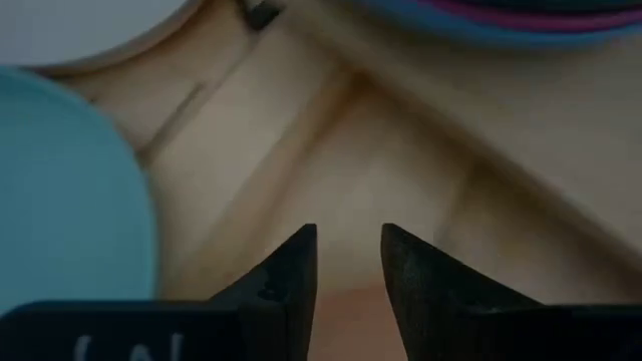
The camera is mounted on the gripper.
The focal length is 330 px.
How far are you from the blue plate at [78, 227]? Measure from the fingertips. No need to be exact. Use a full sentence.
The blue plate at [78, 227] lies roughly 131mm from the fingertips.
